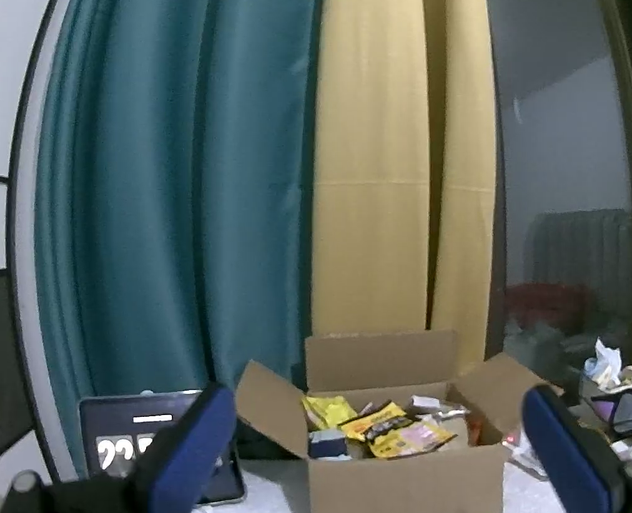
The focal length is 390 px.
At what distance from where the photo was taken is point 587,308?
93.7 centimetres

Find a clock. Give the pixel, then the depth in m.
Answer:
[128, 444], 0.483 m

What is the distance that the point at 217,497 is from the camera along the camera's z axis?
1.598 ft

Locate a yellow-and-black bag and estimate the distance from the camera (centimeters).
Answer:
[384, 427], 49.7 centimeters

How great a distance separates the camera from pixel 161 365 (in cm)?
59.4

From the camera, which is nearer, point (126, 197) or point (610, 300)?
point (126, 197)

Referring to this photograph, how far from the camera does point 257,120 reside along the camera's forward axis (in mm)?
585

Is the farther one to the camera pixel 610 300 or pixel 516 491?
pixel 610 300

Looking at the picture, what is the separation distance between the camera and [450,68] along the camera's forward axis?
0.541 metres

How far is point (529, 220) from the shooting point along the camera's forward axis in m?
0.910

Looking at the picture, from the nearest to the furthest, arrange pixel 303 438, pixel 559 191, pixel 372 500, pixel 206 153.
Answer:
1. pixel 372 500
2. pixel 303 438
3. pixel 206 153
4. pixel 559 191

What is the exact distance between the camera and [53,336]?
20.15 inches

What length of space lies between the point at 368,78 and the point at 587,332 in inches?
38.23

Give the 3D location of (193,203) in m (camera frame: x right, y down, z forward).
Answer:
(-0.192, -0.084, 0.573)

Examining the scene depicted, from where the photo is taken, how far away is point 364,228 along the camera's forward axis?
1.998 feet

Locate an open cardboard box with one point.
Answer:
(409, 482)

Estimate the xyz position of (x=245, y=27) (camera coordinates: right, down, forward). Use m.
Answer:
(-0.125, -0.362, 0.525)

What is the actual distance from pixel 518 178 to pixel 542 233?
0.168 meters

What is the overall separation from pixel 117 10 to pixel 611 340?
1.561m

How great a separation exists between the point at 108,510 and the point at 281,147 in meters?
0.613
